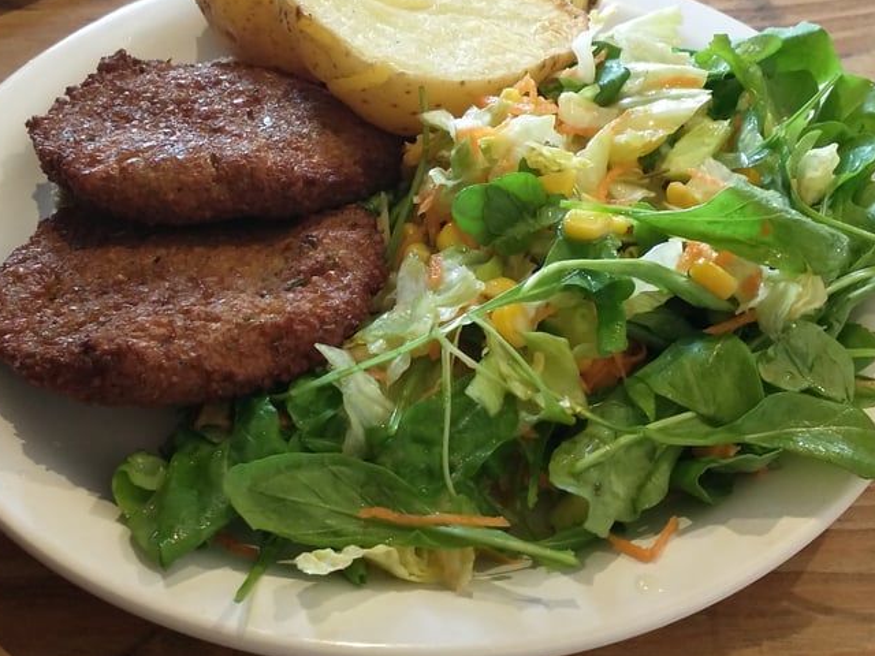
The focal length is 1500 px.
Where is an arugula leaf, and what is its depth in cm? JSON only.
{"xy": [341, 502], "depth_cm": 35.3}
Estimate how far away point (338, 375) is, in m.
0.369
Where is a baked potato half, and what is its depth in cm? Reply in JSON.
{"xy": [417, 26], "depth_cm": 44.3}
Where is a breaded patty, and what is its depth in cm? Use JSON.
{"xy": [171, 305], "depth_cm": 38.5}
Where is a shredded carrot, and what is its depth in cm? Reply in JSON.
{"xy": [431, 518], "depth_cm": 35.3}
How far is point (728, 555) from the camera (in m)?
0.341
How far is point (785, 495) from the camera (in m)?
0.355
